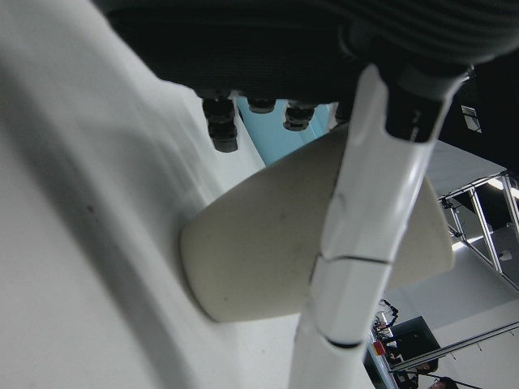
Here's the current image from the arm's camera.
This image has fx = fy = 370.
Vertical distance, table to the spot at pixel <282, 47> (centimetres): 8
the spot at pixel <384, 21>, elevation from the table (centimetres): 10
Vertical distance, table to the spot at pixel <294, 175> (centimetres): 6
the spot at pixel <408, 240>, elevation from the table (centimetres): 10
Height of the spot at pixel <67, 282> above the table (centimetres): 0
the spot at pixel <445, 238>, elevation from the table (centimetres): 11
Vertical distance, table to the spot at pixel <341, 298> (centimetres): 7
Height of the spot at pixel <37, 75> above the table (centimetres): 0
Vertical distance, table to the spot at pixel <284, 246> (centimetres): 5
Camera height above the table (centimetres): 8
